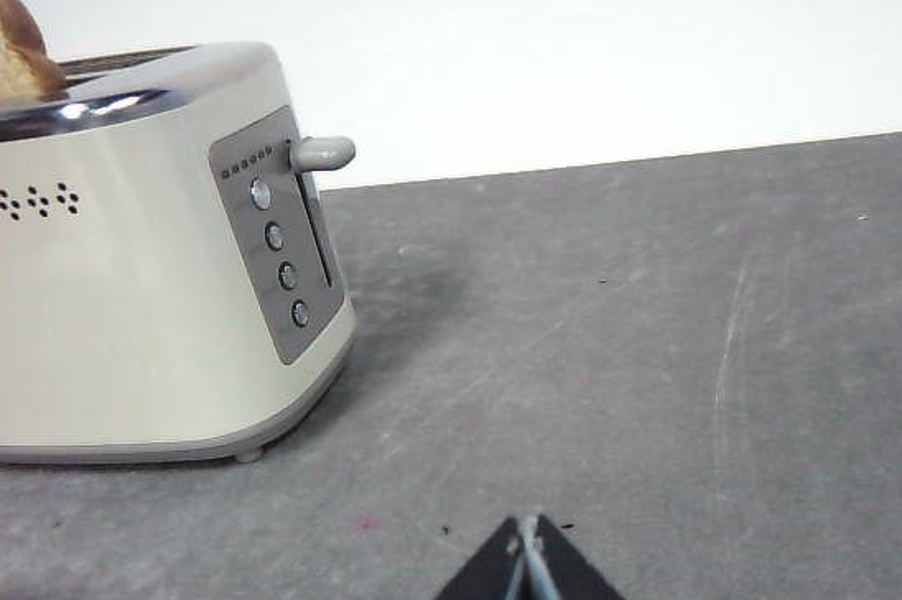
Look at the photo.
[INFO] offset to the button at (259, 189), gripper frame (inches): 5 left; 1 up; 10 forward
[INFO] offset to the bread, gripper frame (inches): 9 left; 3 up; 10 forward
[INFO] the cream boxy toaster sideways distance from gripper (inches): 6 left
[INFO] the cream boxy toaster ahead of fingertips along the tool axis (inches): 8
